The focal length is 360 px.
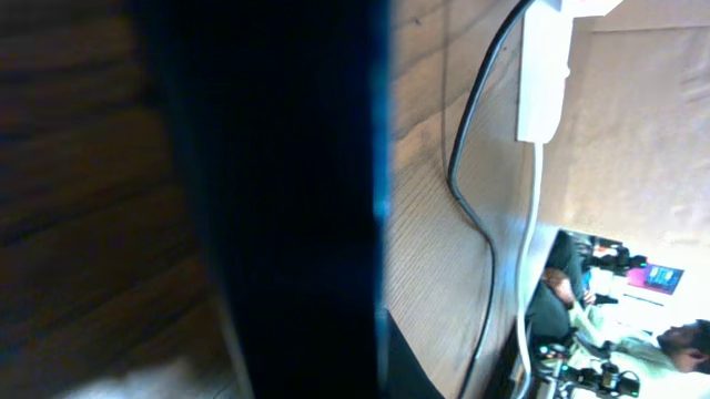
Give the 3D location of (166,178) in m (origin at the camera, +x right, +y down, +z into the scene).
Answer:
(-0.041, -0.005, 0.078)

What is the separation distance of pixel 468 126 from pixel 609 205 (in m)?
0.690

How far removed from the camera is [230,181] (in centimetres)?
8.9

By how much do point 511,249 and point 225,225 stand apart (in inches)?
14.84

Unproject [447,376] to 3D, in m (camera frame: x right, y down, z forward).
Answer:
(0.075, 0.146, 0.297)

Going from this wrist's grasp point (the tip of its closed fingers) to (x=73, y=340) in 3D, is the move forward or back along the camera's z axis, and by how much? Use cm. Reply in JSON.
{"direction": "back", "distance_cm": 2.6}

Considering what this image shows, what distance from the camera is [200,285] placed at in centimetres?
9.0

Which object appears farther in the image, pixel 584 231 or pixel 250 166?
pixel 584 231

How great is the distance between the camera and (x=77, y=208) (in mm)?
66

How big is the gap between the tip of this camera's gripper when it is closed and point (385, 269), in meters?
0.076

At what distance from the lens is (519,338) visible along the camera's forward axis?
48.8 centimetres

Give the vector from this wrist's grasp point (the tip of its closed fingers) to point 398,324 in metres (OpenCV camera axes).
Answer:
(0.023, 0.034, 0.100)

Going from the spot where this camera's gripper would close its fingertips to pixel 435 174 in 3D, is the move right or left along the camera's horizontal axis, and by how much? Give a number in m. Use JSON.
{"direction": "right", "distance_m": 0.043}

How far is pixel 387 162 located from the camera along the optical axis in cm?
15.1

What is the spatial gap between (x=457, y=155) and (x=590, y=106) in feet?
2.016

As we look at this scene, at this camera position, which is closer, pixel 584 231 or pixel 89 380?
pixel 89 380

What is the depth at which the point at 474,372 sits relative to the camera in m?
0.374

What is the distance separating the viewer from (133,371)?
8.0cm

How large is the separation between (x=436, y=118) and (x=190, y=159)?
0.131 m

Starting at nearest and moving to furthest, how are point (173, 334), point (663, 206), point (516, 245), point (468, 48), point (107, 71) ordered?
1. point (107, 71)
2. point (173, 334)
3. point (468, 48)
4. point (516, 245)
5. point (663, 206)

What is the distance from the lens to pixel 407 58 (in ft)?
0.487

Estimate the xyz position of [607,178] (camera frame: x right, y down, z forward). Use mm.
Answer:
(500, -43, 715)

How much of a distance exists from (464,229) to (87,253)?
22.7 cm

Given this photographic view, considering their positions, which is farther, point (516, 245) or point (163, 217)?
point (516, 245)

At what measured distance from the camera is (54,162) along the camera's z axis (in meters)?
0.062

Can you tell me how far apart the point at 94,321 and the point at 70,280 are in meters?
0.011

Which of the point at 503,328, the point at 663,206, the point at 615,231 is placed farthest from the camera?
the point at 615,231
